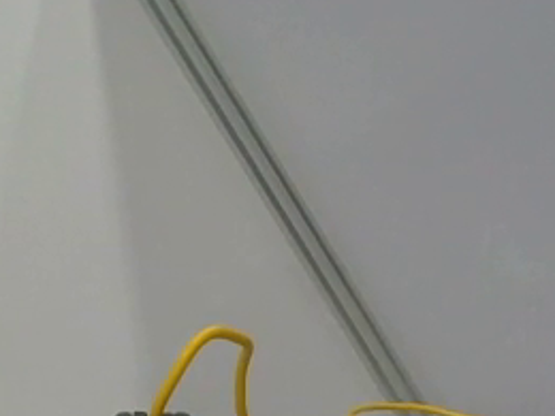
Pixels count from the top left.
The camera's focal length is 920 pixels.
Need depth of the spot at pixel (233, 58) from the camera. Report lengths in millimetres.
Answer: 1028 mm.
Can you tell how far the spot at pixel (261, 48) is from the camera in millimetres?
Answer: 1007 mm.
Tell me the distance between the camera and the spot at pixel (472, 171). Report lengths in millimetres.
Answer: 961 mm.
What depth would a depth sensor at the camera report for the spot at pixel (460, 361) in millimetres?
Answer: 1090 mm.
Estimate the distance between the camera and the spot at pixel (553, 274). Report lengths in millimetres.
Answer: 974 mm.
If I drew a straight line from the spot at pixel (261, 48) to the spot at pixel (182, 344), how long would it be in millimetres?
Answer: 326 mm.
